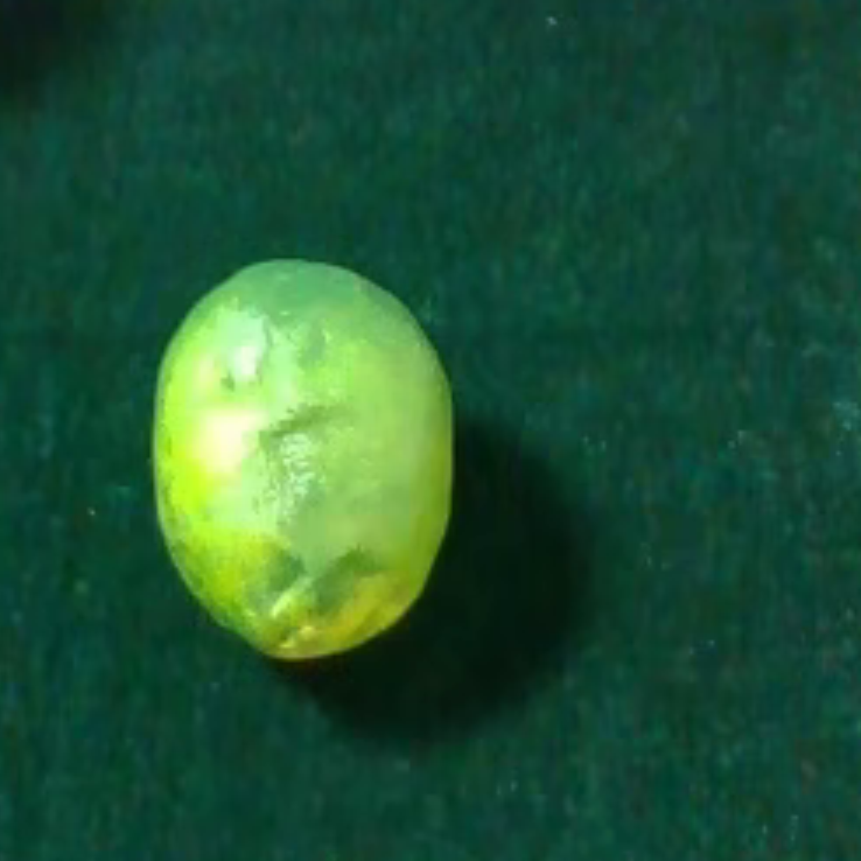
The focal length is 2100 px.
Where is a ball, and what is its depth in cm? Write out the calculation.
Pixel: (302, 456)
Edge pixels: (302, 260), (302, 659)
Apparent size = 659 - 260 = 399 px
Physical size ≈ 8.0 cm
Depth = focal length × physical size / apparent size = 2100 × 8.0 / 399 = 42.1 cm
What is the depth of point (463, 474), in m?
0.457
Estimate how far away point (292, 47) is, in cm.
55.1
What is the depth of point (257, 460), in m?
0.394
